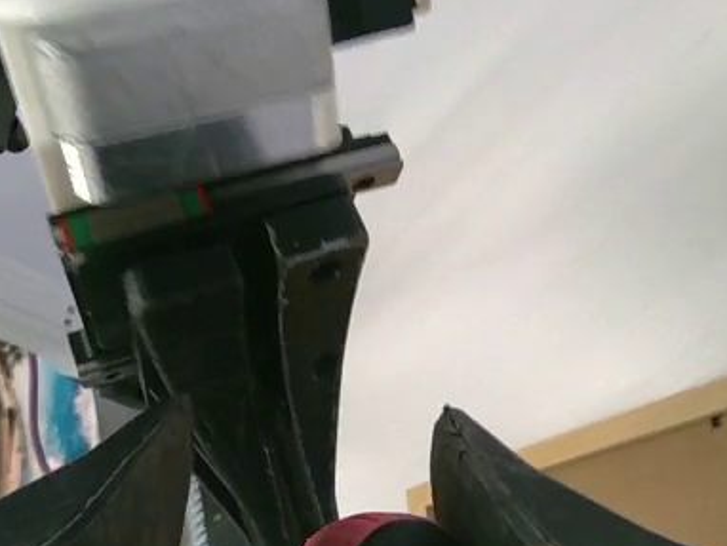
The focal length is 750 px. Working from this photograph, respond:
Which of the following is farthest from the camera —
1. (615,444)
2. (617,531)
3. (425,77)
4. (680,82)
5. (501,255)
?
(425,77)

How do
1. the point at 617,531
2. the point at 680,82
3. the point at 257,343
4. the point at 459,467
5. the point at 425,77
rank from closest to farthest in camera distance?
the point at 617,531
the point at 459,467
the point at 257,343
the point at 680,82
the point at 425,77

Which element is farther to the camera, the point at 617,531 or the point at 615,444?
the point at 615,444

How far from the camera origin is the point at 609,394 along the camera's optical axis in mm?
419

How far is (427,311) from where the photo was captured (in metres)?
0.548

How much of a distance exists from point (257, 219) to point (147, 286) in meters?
0.027

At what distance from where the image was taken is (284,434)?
18.4cm

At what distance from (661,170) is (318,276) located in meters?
0.341

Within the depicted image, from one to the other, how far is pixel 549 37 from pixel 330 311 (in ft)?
1.445

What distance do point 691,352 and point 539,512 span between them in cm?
33.9

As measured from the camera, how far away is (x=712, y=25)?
1.493ft

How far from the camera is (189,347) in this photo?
0.159m

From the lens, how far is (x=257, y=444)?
7.11 inches

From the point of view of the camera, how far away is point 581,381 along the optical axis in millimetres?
435

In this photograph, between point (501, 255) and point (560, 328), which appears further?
point (501, 255)

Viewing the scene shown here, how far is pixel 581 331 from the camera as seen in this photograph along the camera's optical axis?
0.447 meters

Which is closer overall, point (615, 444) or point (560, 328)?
point (615, 444)

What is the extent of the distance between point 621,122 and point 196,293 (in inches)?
15.51

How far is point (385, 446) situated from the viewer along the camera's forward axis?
1.748 feet

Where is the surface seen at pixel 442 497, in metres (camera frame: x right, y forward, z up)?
(0.014, 0.133, -0.041)

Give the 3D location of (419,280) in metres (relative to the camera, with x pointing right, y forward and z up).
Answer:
(0.042, 0.566, -0.006)

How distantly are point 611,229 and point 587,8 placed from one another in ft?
0.571

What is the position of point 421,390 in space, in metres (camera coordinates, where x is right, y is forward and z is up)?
(0.041, 0.526, -0.084)
